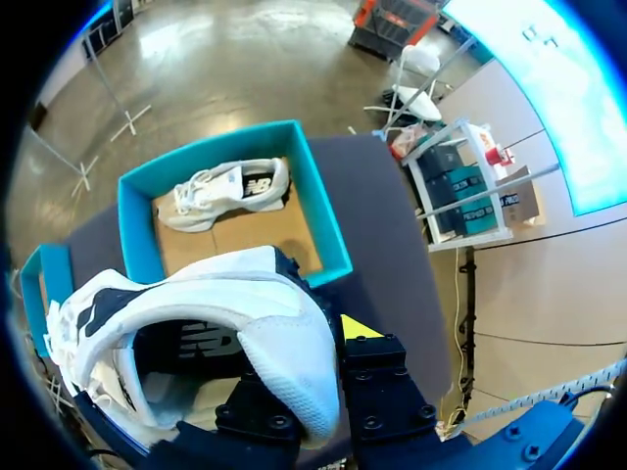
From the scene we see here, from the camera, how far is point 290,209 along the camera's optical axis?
0.454m

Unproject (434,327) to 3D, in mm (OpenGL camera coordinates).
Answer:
(338, -273, -545)

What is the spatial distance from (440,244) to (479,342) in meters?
1.143

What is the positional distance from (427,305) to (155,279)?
0.696 m

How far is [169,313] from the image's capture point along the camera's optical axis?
0.230 feet

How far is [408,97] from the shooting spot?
3.850ft

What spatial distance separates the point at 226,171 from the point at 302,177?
149 mm

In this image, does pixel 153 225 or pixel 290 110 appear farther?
pixel 290 110

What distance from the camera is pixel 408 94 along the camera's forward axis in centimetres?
118.4

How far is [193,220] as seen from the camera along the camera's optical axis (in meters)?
0.337

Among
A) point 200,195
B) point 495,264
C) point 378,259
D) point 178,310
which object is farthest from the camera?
point 495,264

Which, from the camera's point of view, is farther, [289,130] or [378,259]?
[378,259]

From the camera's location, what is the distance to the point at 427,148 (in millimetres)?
1310

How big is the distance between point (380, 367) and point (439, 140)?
154.9 centimetres

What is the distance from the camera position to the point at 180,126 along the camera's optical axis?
41.93 inches

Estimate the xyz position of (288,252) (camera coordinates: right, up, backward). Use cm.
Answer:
(-8.3, -2.4, -43.9)

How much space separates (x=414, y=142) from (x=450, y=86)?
2529 millimetres

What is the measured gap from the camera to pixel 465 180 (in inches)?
43.94

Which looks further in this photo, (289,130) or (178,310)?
(289,130)

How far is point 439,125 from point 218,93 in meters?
2.104

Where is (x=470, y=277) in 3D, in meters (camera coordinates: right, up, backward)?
(1.410, -0.361, -1.648)

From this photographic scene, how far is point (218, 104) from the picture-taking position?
1.176m

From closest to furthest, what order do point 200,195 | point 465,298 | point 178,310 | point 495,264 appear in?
1. point 178,310
2. point 200,195
3. point 495,264
4. point 465,298
